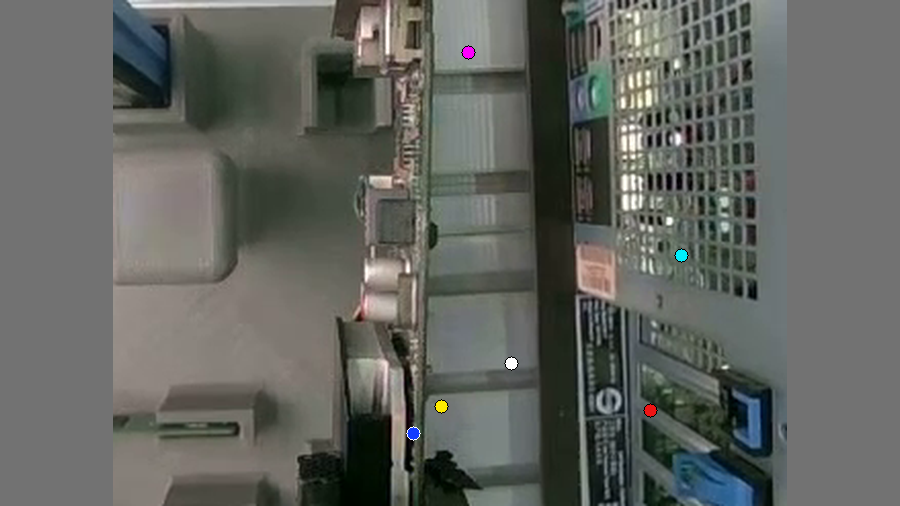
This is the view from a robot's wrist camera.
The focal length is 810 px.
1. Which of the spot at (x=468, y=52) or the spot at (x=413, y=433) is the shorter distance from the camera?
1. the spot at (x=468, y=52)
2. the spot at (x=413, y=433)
2
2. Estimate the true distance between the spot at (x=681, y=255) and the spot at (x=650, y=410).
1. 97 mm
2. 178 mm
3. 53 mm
1
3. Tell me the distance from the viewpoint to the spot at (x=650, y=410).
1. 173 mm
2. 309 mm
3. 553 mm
2
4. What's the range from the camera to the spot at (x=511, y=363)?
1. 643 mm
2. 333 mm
2
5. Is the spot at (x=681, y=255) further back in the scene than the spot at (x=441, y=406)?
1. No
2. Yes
1
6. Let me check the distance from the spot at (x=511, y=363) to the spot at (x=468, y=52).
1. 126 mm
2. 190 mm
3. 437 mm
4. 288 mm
1
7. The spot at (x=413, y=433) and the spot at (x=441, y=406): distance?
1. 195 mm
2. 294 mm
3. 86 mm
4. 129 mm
1
